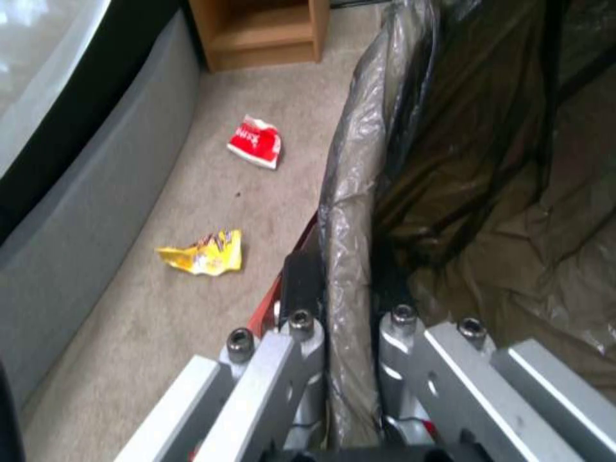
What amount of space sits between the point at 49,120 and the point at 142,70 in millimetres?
309

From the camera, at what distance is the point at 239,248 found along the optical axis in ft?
2.434

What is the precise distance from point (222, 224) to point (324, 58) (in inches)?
25.33

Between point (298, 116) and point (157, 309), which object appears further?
point (298, 116)

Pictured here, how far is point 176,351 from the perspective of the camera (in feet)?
2.210

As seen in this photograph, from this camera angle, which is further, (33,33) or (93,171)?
(93,171)

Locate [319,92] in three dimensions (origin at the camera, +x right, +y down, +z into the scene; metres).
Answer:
(0.036, -0.357, 1.055)

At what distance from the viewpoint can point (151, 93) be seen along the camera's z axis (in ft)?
2.759

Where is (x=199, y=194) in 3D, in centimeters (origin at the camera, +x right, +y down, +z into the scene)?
(-30.5, -8.6, 88.9)

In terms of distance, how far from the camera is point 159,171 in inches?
34.91

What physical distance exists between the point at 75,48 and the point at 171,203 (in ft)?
1.140

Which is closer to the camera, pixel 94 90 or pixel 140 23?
pixel 94 90

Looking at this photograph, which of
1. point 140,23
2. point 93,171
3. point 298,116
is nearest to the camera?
point 93,171

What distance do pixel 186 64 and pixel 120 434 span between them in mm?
822

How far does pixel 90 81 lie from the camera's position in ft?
2.181

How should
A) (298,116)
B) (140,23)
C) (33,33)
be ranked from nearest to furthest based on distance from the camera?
(33,33) → (140,23) → (298,116)

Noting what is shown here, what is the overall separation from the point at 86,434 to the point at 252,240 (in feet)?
1.439

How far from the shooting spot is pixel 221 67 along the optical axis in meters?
1.246

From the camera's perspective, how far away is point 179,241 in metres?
0.813

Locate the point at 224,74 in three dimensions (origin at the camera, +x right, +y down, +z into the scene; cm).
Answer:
(-32.0, -46.5, 121.5)

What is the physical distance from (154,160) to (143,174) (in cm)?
5.6

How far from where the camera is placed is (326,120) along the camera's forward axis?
0.971 m

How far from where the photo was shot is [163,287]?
2.461ft
